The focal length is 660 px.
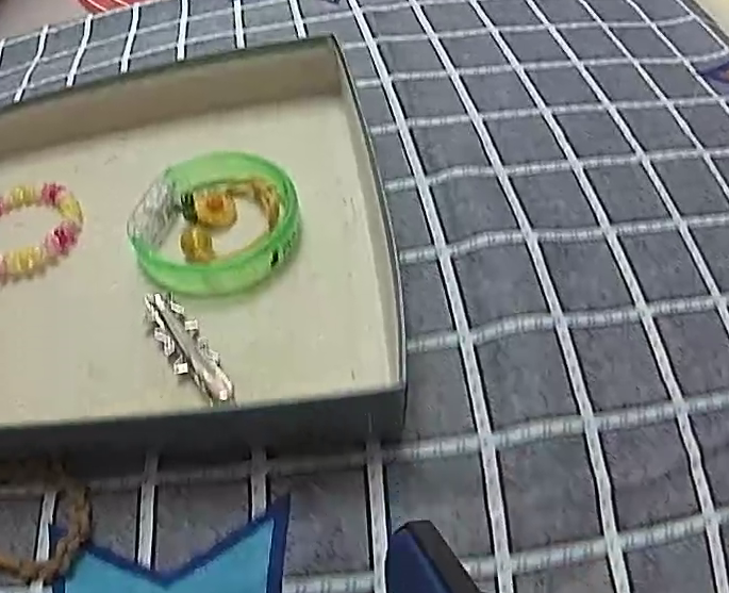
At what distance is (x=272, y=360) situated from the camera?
24.2cm

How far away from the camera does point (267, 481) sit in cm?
21.3

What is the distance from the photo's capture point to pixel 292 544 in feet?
0.653

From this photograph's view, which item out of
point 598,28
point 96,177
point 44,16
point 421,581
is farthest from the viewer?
point 44,16

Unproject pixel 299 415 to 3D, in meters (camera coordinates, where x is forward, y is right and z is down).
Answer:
(0.199, -0.020, 0.036)

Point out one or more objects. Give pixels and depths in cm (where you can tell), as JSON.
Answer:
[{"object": "silver hair clip", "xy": [187, 348], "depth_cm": 23.5}, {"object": "green bangle", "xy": [217, 240]}, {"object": "braided ring", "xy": [20, 522]}, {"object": "checked tabletop", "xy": [659, 314], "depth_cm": 24.8}]

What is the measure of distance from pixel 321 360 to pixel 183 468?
64 millimetres

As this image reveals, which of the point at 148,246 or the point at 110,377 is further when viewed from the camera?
the point at 148,246

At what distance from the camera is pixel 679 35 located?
378 mm

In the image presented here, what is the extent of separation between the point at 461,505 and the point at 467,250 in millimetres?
108

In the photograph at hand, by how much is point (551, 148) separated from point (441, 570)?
25.5 cm

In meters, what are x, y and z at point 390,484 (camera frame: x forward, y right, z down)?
(0.211, 0.010, 0.061)

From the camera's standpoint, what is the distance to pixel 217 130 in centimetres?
33.2

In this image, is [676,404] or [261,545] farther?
[676,404]

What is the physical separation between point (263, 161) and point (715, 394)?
213 millimetres

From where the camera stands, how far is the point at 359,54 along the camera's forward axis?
373mm

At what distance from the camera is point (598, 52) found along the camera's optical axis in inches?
14.32

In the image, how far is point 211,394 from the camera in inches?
8.81
